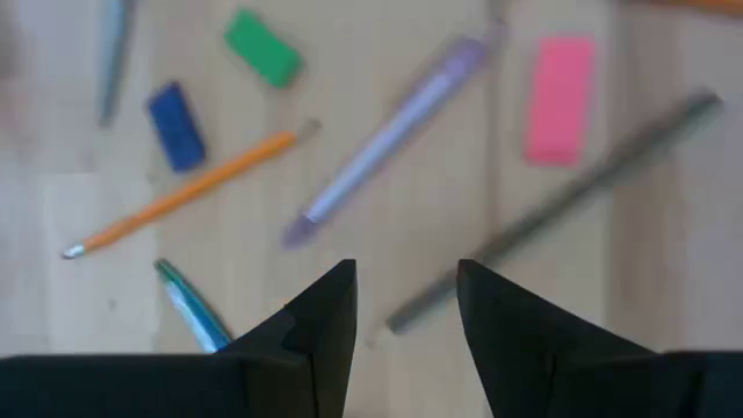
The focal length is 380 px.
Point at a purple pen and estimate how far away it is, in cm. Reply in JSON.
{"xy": [466, 56], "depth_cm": 15.9}
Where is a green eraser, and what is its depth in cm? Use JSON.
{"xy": [272, 57], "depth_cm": 18.6}
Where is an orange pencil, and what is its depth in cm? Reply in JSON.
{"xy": [282, 139], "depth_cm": 18.8}
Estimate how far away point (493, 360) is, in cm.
8.1
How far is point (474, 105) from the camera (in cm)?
16.3
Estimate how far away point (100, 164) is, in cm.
22.9
